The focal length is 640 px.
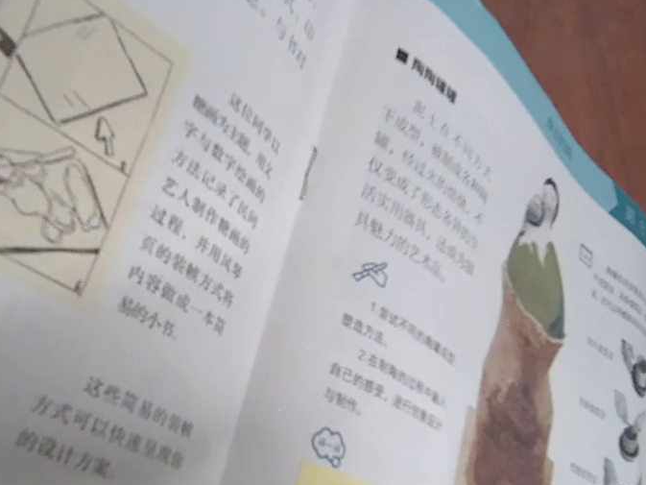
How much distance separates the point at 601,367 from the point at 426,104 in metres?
0.104

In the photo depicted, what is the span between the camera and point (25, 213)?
0.103m

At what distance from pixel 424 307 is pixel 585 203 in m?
0.088

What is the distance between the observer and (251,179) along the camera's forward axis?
134 mm

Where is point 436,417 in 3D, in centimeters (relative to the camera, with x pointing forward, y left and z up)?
(16.0, -2.8, -4.1)

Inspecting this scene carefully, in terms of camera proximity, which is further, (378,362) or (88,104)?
(378,362)

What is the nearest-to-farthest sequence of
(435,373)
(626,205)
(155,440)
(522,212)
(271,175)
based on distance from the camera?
(155,440), (271,175), (435,373), (522,212), (626,205)

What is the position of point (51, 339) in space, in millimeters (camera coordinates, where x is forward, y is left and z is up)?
(103, 46, -15)

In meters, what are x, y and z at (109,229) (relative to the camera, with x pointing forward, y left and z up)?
(0.112, 0.038, 0.002)

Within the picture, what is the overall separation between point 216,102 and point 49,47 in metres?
0.033

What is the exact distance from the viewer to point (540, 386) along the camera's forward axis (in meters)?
0.192

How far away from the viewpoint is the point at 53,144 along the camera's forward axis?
10.8cm

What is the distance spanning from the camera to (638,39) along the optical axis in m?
0.271

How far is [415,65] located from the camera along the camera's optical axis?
6.89 inches

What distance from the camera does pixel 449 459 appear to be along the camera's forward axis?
162 millimetres

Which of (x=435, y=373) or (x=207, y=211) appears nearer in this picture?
(x=207, y=211)

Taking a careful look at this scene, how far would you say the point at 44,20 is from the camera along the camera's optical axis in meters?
0.111

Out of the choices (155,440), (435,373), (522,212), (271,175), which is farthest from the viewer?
(522,212)

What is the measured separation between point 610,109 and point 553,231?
0.215ft

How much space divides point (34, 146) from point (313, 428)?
0.251 ft

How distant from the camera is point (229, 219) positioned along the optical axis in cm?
12.9

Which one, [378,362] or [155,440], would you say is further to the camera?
[378,362]

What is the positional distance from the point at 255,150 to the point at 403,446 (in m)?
0.073
